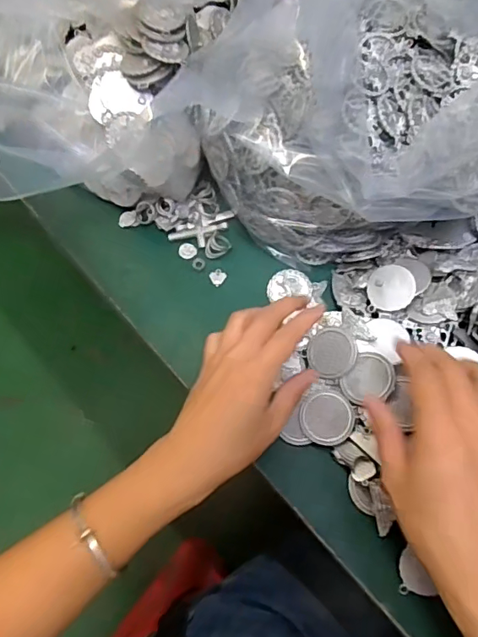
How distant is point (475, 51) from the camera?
374 mm

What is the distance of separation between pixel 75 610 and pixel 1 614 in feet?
0.142

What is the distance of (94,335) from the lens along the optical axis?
3.817ft

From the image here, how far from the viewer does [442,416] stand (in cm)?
28.0

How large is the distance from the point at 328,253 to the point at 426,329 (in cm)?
10.3

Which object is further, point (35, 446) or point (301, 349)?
point (35, 446)

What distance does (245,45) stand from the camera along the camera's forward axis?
15.36 inches

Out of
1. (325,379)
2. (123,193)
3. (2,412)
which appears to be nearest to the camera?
(325,379)

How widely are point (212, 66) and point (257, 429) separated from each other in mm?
282

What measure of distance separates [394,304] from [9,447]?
101.1cm

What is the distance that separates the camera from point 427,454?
276 mm

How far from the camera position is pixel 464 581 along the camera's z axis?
0.849ft

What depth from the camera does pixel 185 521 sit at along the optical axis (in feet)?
3.188

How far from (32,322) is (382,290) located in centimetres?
100.8

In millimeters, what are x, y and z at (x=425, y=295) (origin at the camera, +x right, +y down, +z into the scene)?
(148, -18, 398)

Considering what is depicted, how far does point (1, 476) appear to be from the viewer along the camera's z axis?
3.602 ft

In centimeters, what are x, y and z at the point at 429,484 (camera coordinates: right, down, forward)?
(10.3, 9.0, 27.2)

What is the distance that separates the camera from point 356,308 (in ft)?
1.350

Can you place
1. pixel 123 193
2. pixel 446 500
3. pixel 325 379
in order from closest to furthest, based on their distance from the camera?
1. pixel 446 500
2. pixel 325 379
3. pixel 123 193

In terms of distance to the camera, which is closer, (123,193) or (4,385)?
(123,193)

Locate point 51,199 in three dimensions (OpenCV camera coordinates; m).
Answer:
(-0.173, -0.110, 0.466)

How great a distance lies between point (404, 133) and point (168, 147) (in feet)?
0.609

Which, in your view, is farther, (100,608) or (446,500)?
(100,608)
